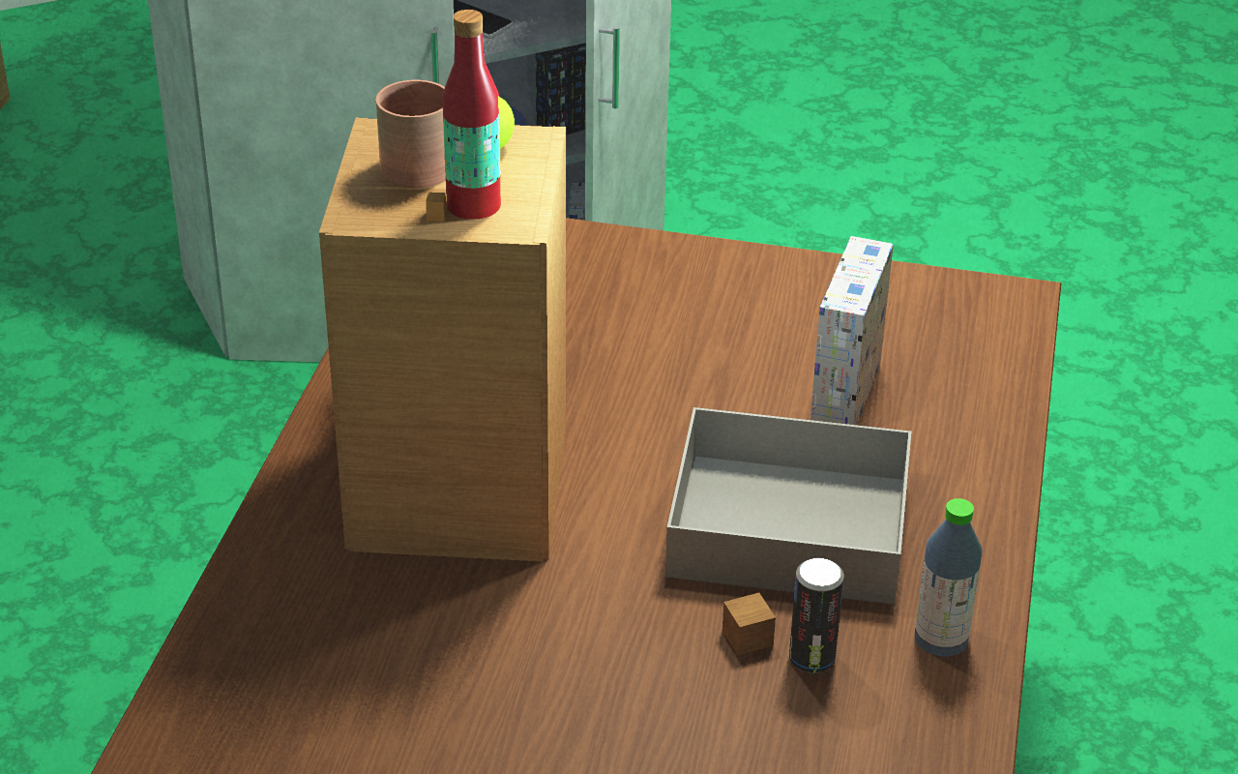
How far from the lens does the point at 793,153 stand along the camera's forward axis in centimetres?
471.4

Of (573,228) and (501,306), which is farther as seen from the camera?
(573,228)

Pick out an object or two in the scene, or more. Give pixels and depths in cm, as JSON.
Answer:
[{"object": "block", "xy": [435, 206], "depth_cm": 234.9}, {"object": "box", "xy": [851, 332], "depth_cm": 270.2}]

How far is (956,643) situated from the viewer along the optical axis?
8.103 feet

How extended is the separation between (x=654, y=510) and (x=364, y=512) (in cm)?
36.4

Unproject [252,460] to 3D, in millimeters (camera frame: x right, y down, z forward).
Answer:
(-651, 130, 3841)

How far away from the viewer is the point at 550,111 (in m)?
4.179

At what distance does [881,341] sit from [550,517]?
0.568 meters

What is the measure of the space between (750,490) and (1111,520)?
124.6 cm

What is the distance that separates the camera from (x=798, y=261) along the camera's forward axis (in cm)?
312.7

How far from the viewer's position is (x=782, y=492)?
2.704 metres

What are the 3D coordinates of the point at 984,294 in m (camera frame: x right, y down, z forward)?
(0.518, -0.131, 3.066)

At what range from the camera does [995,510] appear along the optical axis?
2688mm

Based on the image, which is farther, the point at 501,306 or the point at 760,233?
the point at 760,233

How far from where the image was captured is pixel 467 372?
2436 millimetres

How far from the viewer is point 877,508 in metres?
2.683

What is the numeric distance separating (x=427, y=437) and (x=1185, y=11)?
11.020 feet

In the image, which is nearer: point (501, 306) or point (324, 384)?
point (501, 306)
